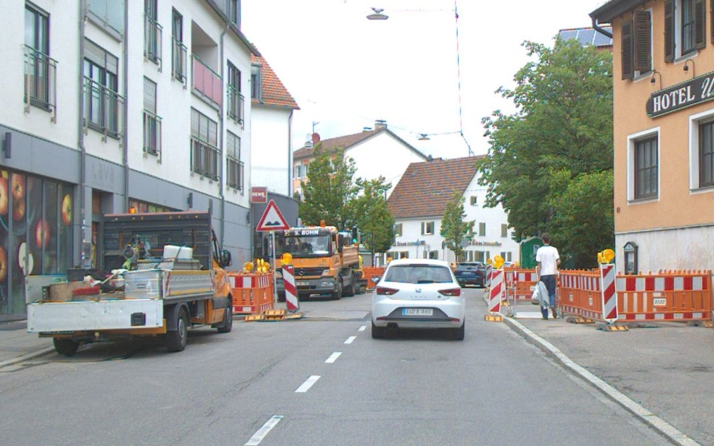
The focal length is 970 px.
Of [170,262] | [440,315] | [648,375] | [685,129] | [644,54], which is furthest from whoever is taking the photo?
[644,54]

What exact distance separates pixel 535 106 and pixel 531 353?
70.0ft

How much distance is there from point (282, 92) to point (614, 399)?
5243 cm

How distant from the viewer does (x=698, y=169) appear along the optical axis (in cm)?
2043

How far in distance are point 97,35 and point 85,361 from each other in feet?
43.4

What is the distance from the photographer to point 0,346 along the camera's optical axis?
55.5 feet

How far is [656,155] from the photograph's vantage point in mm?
22371

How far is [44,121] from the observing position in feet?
75.6

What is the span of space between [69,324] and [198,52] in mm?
25856

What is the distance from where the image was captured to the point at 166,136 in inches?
1272

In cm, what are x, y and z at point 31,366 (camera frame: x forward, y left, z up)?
(1478, 478, -202)

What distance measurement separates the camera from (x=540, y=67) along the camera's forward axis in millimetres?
37258

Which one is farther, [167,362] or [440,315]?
[440,315]

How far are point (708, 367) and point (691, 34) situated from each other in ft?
34.1

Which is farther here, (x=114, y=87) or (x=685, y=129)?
(x=114, y=87)

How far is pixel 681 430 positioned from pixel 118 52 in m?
22.6

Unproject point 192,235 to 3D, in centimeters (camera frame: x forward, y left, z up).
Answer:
(1870, 308, -23)

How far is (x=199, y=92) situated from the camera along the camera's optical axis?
36197 millimetres

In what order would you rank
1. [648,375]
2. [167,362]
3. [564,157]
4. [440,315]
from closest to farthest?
1. [648,375]
2. [167,362]
3. [440,315]
4. [564,157]

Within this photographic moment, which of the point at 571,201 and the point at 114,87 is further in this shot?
the point at 571,201

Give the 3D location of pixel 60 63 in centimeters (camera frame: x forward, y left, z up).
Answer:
(2398, 699, 360)

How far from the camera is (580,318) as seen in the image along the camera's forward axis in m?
21.0

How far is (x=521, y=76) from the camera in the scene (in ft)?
112
